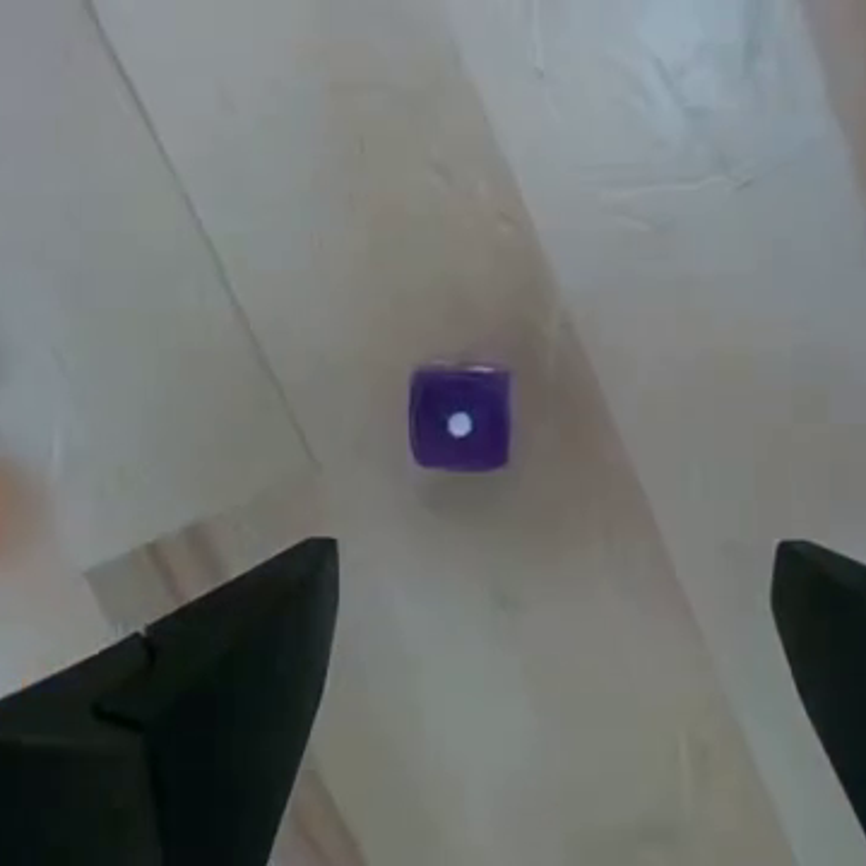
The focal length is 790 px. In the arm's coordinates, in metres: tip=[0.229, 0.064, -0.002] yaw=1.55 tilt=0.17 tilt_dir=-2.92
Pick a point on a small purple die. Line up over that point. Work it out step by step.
Small purple die: at (458, 414)
Going straight down, the gripper lands at: (556, 540)
Offset right in the picture ≈ -0.014 m
Offset up in the picture ≈ 0.022 m
Picture right, in the arm's axes = (cos(yaw), sin(yaw)) = (cos(1.55), sin(1.55)) = (0.021, 1.000)
Picture up, in the arm's axes = (-sin(yaw), cos(yaw)) = (-1.000, 0.021)
Move = offset right · picture right + offset up · picture up = -0.014 · (0.021, 1.000) + 0.022 · (-1.000, 0.021) = (-0.022, -0.014) m
Goal = tip + move = (0.229, 0.064) + (-0.022, -0.014) = (0.207, 0.050) m
Length of the move = √((-0.022)² + (-0.014)²) = 0.026 m
Lined up before the move (within 0.02 m)? 0.026 ≥ 0.02, so no
